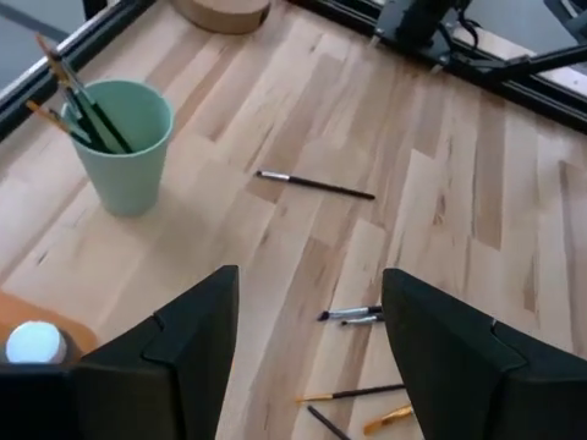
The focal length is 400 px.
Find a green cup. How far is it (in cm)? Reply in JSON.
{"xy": [125, 172], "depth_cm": 31.4}
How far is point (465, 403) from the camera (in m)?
0.067
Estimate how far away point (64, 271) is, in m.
0.339
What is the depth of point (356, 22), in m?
0.626
